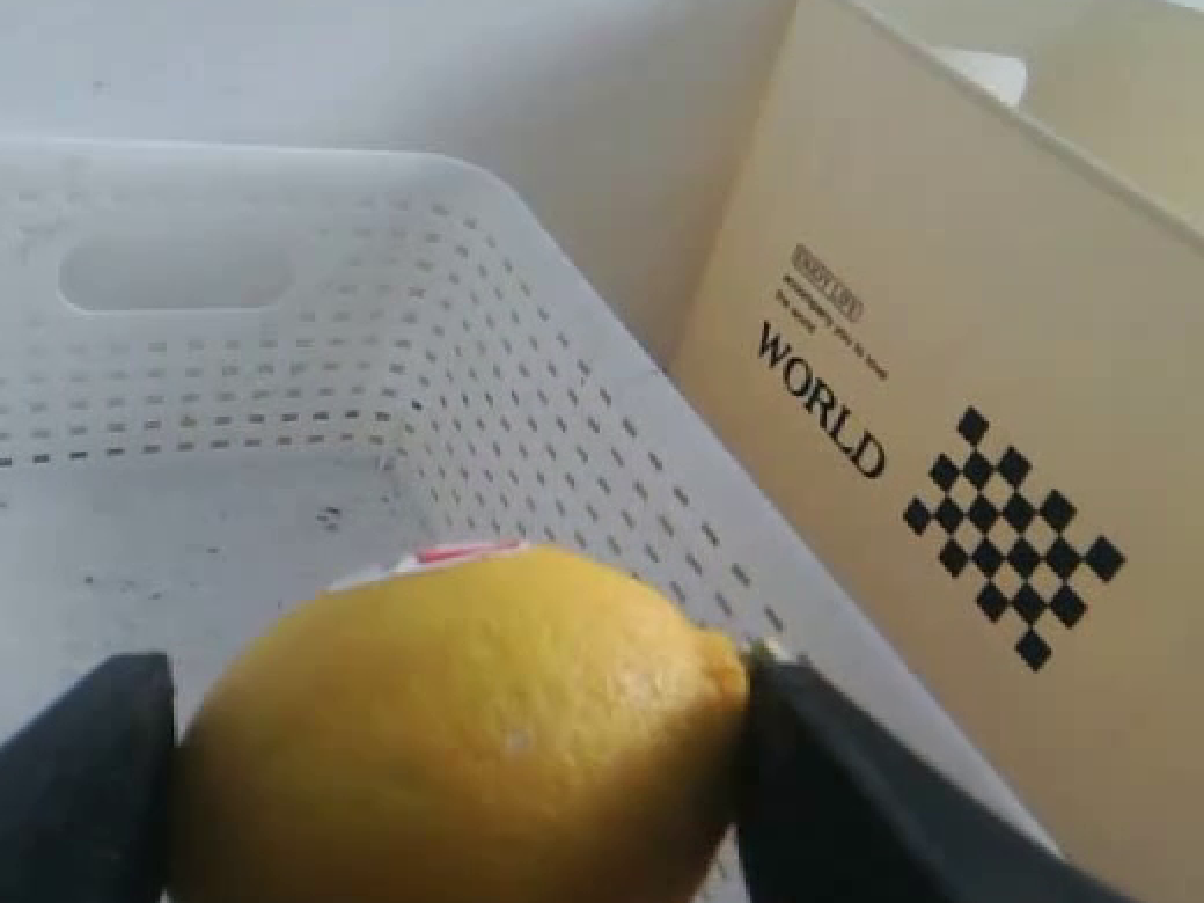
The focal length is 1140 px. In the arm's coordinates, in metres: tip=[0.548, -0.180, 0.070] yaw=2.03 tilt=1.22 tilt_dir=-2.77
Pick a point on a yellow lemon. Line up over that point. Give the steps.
Yellow lemon: pixel (457, 788)
Spot straight below the gripper: (475, 740)
Gap right in the picture: about -0.007 m
Gap up in the picture: about -0.018 m
Picture right, in the arm's axes = (cos(yaw), sin(yaw)) = (cos(2.03), sin(2.03)) = (-0.443, 0.896)
Picture up, in the arm's axes = (-sin(yaw), cos(yaw)) = (-0.896, -0.443)
Move = gap right * picture right + gap up * picture up = -0.007 * (-0.443, 0.896) + (-0.018) * (-0.896, -0.443) = (0.019, 0.002) m
New position = tip + move = (0.548, -0.180) + (0.019, 0.002) = (0.567, -0.178) m
Distance to move = sqrt(0.019^2 + 0.002^2) = 0.019 m
Lined up before the move (within 0.02 m)? 0.019 < 0.02, so yes
